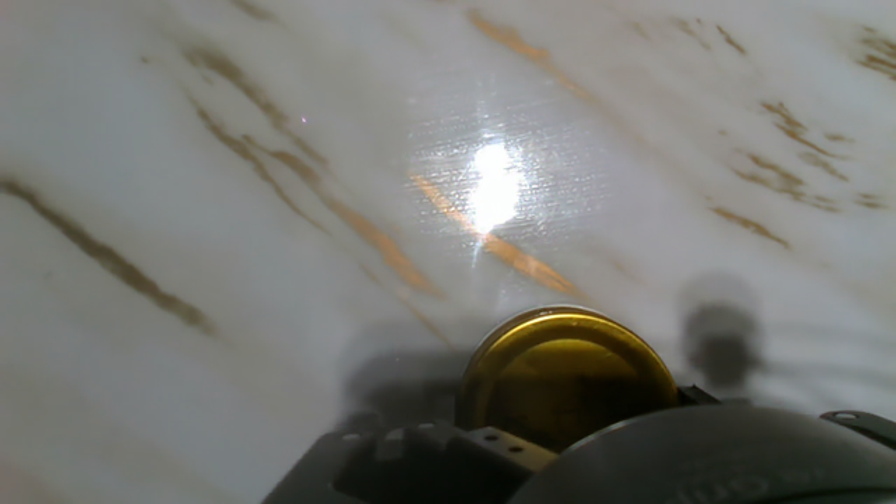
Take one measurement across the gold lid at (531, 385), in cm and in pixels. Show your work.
Actual size ≈ 6.4 cm
Edges: (455, 416), (642, 341)
Size in pixels = √((642 − 455)² + (416 − 341)²) = 201 px
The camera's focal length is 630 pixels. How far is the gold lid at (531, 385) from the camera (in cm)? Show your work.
Depth = focal length × actual size / size in pixels = 630 × 6.4 / 201 = 20.1 cm
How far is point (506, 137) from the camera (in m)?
0.215
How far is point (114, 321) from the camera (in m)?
0.211
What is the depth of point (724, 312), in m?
0.215
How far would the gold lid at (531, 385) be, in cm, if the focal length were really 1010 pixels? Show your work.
Depth = focal length × actual size / size in pixels = 1010 × 6.4 / 201 = 32.2 cm
